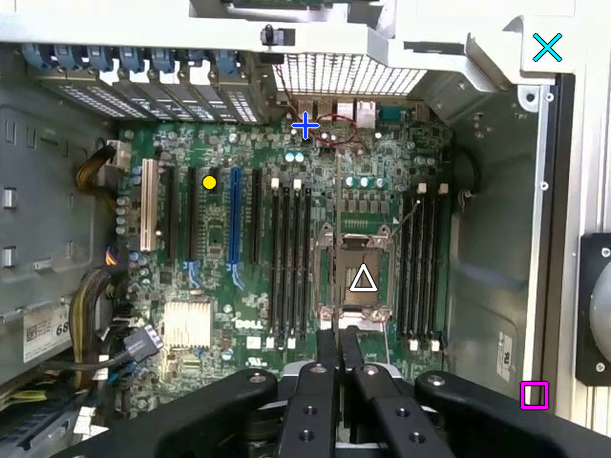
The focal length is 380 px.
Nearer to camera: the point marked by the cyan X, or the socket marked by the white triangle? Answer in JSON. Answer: {"value": "point marked by the cyan X"}
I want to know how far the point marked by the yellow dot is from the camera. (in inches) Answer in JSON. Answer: {"value_in": 14.0}
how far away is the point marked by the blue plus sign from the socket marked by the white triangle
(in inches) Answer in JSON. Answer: {"value_in": 6.1}
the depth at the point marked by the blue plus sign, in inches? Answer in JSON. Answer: {"value_in": 13.9}
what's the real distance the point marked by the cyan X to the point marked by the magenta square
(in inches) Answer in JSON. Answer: {"value_in": 7.8}
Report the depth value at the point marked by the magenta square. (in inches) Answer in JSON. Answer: {"value_in": 8.6}
